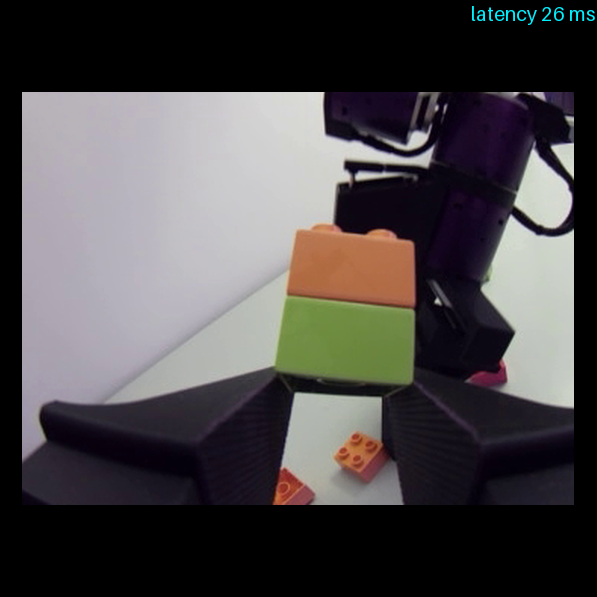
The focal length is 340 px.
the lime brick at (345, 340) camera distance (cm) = 8.3
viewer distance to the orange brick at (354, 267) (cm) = 8.8
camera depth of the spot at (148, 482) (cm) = 4.0
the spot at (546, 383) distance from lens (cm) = 22.2
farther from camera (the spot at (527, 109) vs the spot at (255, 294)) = spot at (255, 294)
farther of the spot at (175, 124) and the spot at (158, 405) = spot at (175, 124)
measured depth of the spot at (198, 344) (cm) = 62.7
